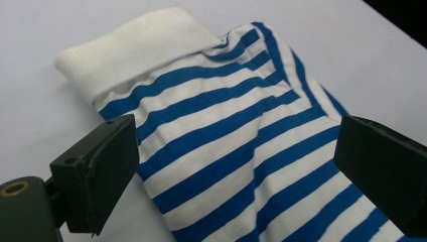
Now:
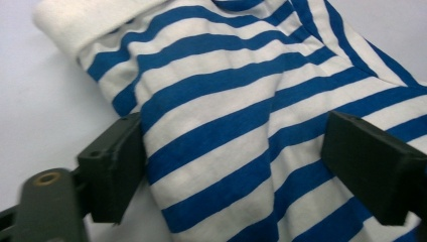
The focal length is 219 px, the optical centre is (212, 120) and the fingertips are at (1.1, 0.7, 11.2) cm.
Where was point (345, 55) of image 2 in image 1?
[306, 98]
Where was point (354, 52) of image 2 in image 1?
[312, 95]
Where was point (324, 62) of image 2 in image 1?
[292, 102]
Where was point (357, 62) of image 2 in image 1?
[314, 103]
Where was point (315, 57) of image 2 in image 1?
[285, 99]
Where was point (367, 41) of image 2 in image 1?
[321, 86]
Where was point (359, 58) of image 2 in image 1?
[315, 100]
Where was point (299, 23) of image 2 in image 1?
[273, 69]
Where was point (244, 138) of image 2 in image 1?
[234, 174]
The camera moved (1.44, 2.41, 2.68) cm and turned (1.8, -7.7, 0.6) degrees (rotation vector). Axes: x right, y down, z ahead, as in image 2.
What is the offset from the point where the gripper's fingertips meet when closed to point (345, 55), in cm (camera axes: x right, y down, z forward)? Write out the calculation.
In image 1: (306, 98)
Lens distortion: small
With the camera's turn undone = (306, 98) rotated by (-1.8, 7.7, -0.6) degrees = (343, 102)
Disparity in y = 102 - 55 = 47 px
Pixels from centre = 102 - 120 = -18 px
Depth = (focal length * move down - pixels from centre * move ahead) / disparity = (219 * 2.41 - (-18) * 2.68) / 47 = (527.79 - (-48.24)) / 47 = 576.03 / 47 = 12.3 cm
Right of the camera = (x - centre x) * depth / focal length = (345 - 212) * 12.3 / 219 = 7.5 cm
Down from the camera = (y - centre y) * depth / focal length = (55 - 120) * 12.3 / 219 = -3.7 cm
From the fingertips = (right, down, depth) - fingertips = (7.5, -3.7, 12.3) - (1.1, 0.7, 11.2) = (6.4, -4.4, 1.1) cm
Would the fingertips close on that exact spot? no
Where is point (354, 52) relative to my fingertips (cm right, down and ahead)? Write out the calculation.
In image 1: (312, 95)
Lens distortion: small
With the camera's turn undone = (312, 95) rotated by (-1.8, 7.7, -0.6) degrees = (349, 99)
Disparity in y = 99 - 52 = 47 px
Pixels from centre = 99 - 120 = -21 px
Depth = (focal length * move down - pixels from centre * move ahead) / disparity = (219 * 2.41 - (-21) * 2.68) / 47 = (527.79 - (-56.28)) / 47 = 584.07 / 47 = 12.4 cm
Right of the camera ≈ 8.2 cm
Down from the camera ≈ -3.9 cm
From the fingertips = (right, down, depth) - fingertips = (8.2, -3.9, 12.4) - (1.1, 0.7, 11.2) = (7.1, -4.6, 1.2) cm
Would the fingertips close on that exact spot? no
